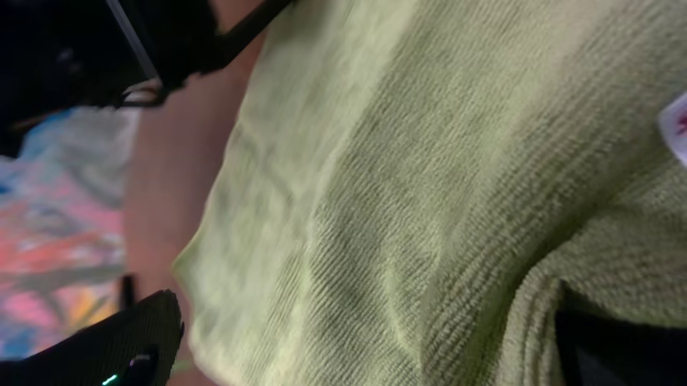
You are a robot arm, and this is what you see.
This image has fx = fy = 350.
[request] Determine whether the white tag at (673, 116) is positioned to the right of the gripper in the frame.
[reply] yep
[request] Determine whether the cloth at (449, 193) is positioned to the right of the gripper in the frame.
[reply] yep
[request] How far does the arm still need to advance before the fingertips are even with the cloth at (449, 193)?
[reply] about 0.033 m
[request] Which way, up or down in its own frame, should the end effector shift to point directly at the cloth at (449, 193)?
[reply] up
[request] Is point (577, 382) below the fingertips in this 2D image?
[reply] yep
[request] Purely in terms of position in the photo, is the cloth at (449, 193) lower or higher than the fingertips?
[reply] higher
